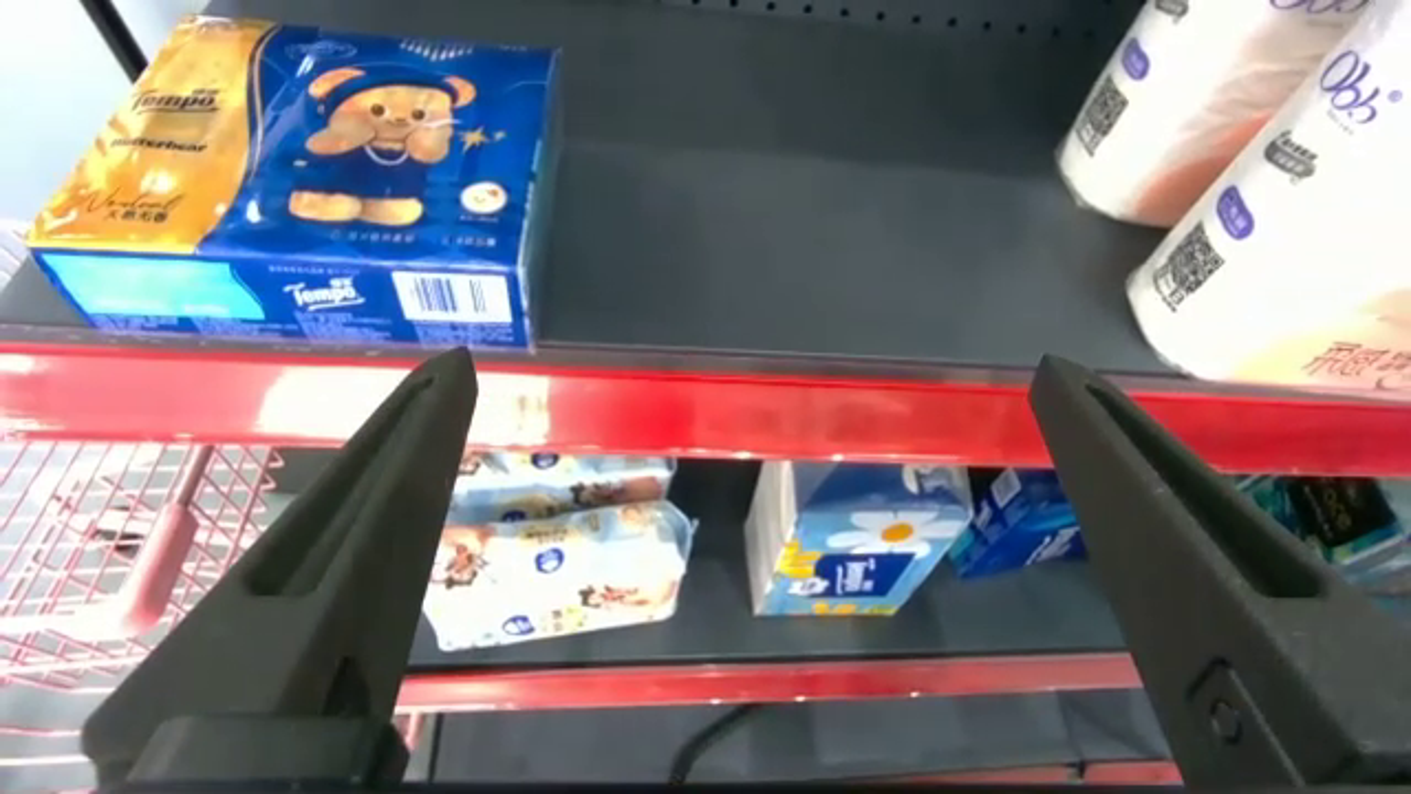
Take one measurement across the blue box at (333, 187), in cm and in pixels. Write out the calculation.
Physical size ≈ 15.9 cm
Edges: (76, 164), (537, 206)
Apparent size = √((537 − 76)² + (206 − 164)²) = 463 px
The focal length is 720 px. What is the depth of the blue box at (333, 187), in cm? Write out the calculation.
Distance from the camera = focal length × physical size ÷ apparent size = 720 × 15.9 ÷ 463 = 24.7 cm
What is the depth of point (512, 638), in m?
0.614
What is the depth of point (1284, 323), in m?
0.290
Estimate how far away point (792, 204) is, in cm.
36.3
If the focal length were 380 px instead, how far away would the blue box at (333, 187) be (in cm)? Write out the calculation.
Distance from the camera = focal length × physical size ÷ apparent size = 380 × 15.9 ÷ 463 = 13.0 cm
